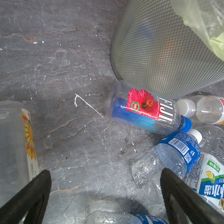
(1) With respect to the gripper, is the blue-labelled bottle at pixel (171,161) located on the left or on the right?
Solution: right
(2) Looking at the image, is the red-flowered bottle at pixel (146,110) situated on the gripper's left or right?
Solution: right
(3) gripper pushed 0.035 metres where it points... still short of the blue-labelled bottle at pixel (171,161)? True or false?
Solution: true
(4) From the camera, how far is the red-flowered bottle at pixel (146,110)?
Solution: 0.206 metres
